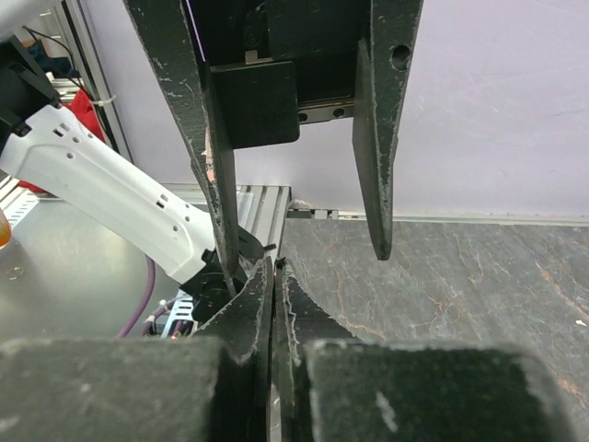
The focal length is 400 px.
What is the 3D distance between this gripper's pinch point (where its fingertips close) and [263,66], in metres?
0.091

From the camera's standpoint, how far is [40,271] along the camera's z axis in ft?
1.910

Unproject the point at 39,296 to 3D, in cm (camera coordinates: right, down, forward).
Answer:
(-36.0, 10.7, 54.3)

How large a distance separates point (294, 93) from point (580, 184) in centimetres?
66.9

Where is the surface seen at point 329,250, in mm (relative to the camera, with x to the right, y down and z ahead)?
(53, 44, 602)

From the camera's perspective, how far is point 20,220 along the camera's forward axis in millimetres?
676

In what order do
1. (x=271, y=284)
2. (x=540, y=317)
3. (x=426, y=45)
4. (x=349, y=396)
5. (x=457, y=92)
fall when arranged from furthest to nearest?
(x=457, y=92)
(x=426, y=45)
(x=540, y=317)
(x=271, y=284)
(x=349, y=396)

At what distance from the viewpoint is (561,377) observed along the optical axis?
1.439 feet

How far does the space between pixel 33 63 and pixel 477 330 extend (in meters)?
0.544

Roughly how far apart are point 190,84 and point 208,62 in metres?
0.033

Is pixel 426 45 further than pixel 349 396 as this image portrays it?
Yes

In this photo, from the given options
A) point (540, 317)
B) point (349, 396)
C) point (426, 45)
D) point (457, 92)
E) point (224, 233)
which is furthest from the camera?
point (457, 92)

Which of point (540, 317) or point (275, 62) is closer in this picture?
point (275, 62)

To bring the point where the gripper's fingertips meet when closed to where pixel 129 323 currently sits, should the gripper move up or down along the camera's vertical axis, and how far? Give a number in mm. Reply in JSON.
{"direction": "down", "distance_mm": 115}

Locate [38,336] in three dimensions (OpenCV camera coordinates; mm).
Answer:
(-328, 148, 493)

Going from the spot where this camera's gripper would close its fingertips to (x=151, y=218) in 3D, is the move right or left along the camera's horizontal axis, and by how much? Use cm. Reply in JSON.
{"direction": "left", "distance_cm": 12.7}

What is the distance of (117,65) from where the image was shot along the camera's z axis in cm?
60.9

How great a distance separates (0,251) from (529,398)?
763mm

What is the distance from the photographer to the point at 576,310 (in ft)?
1.651

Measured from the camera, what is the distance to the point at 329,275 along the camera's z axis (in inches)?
22.16

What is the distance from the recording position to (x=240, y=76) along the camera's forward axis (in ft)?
0.588

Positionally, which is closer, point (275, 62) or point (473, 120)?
point (275, 62)

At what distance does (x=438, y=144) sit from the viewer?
0.646 m

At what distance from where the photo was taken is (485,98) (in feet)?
1.941

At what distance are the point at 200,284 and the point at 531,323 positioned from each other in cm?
39.9

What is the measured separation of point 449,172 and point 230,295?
1.499ft

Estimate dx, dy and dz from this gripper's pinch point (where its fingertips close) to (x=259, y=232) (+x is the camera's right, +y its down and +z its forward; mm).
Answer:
(-50, 1, 484)
